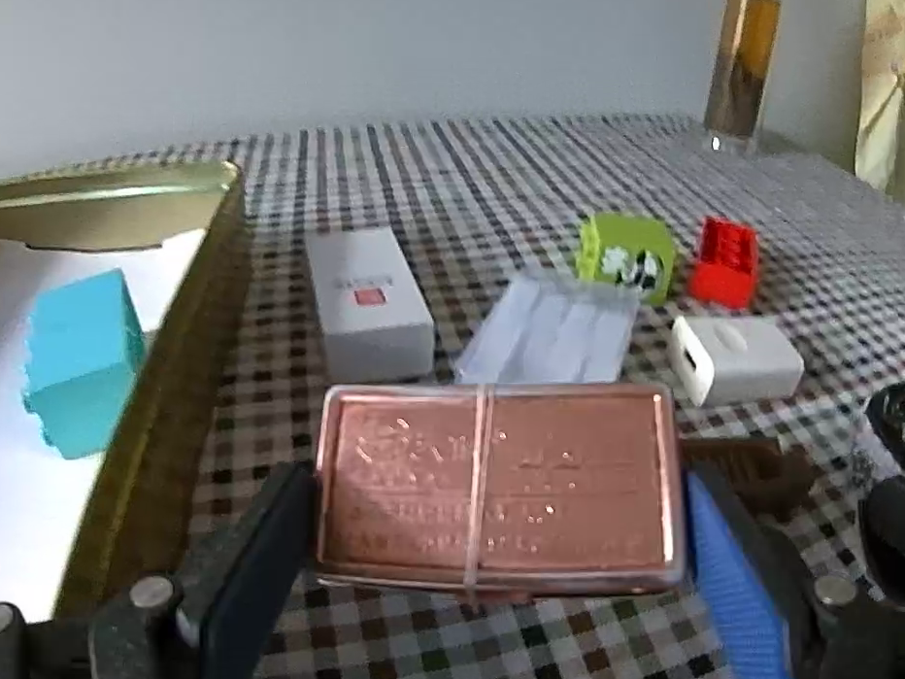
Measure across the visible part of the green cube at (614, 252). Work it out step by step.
Actual size ≈ 4.8 cm
Opposite edges: (579, 244), (676, 267)
Size in pixels = √((676 − 579)² + (267 − 244)²) = 100 px
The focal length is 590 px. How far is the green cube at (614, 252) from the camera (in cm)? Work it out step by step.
Depth = focal length × actual size ÷ size in pixels = 590 × 4.8 ÷ 100 = 28.3 cm
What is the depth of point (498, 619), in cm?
14.5
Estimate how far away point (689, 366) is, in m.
0.228
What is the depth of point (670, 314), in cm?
27.6
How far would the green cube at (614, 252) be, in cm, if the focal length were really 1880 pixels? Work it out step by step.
Depth = focal length × actual size ÷ size in pixels = 1880 × 4.8 ÷ 100 = 90.2 cm
